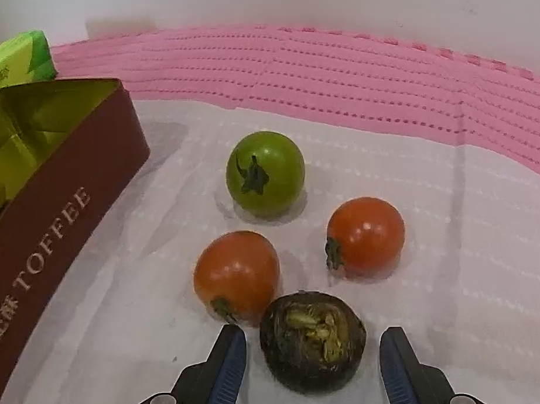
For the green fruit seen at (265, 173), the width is 3.5 centimetres.
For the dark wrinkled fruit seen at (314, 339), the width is 3.6 centimetres.
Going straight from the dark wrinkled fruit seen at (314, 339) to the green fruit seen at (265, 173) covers 7.2 centimetres.
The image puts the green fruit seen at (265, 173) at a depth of 14.8 centimetres.
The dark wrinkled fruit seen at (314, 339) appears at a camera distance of 11.4 centimetres.
